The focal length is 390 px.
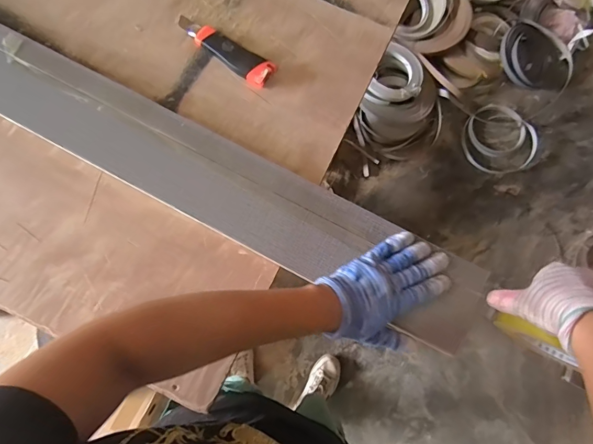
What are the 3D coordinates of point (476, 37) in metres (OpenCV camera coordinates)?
(0.766, -0.784, 1.650)

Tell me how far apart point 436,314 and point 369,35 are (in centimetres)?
42.0

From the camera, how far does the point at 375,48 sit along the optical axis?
588 millimetres

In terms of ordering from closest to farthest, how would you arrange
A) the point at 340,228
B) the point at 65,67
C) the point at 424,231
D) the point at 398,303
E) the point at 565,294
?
the point at 565,294 < the point at 398,303 < the point at 340,228 < the point at 65,67 < the point at 424,231

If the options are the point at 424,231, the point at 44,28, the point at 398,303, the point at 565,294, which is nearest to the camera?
the point at 565,294

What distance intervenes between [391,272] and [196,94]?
376 millimetres

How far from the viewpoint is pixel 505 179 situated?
5.088 ft

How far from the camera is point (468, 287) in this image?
48.6cm

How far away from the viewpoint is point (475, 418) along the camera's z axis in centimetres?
132.0

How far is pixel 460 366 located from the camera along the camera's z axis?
1.358 meters

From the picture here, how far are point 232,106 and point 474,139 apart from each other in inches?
53.10

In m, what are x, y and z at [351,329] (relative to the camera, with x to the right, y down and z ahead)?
(0.062, 0.120, 0.431)

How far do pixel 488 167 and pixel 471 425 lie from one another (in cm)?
97.3

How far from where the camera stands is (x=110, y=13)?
62.7 centimetres

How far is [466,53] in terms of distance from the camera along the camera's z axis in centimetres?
163.2

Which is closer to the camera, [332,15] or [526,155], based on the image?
[332,15]

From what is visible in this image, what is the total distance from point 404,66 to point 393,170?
1.437ft

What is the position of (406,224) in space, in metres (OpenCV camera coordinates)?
(0.431, 0.010, 1.504)

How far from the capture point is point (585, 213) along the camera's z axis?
1.481 m

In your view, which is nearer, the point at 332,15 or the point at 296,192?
the point at 296,192

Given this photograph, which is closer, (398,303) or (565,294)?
(565,294)

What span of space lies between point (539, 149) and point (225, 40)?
1.469 m

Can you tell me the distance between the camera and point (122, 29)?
619 millimetres
